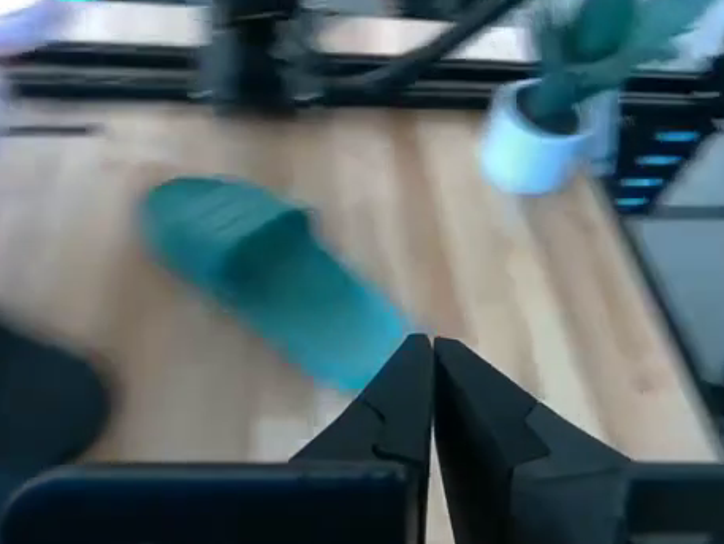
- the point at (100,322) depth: 16 in
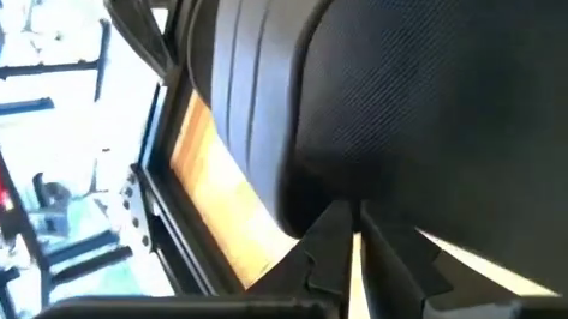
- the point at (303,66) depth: 4 in
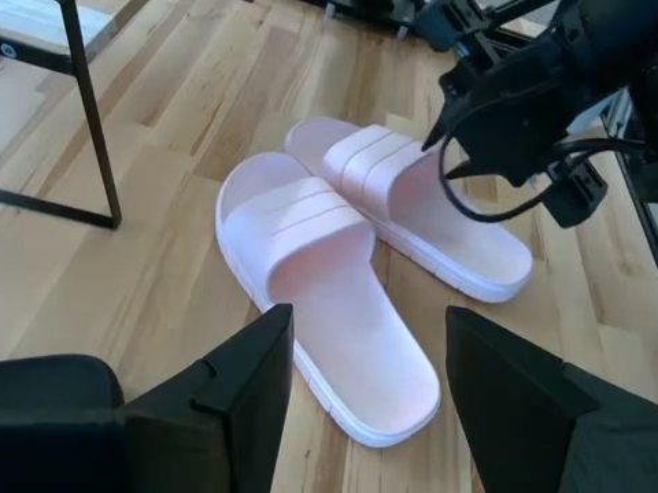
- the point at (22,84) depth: 17 in
